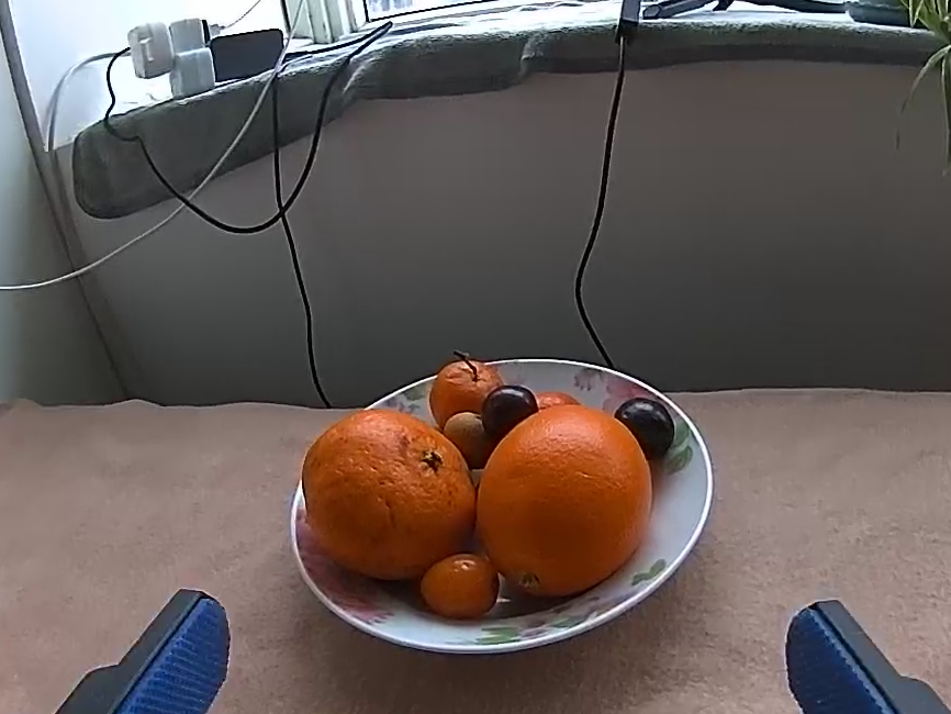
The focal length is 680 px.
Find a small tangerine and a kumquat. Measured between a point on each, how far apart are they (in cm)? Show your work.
Small tangerine: at (465, 387), depth ≈ 31.5 cm
Kumquat: at (458, 584), depth ≈ 23.7 cm
Offset across the image ≈ 7.3 cm
Depth offset = 31.5 - 23.7 = 7.8 cm
Distance = sqrt(offset across the image^2 + depth offset^2) = sqrt(7.3^2 + 7.8^2) = 10.7 cm
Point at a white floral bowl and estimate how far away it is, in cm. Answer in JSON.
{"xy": [691, 495], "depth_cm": 26.2}
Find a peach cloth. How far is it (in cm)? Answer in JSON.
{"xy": [882, 549], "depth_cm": 25.3}
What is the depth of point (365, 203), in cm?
47.6
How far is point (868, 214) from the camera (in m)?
0.418
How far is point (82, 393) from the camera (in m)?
0.586
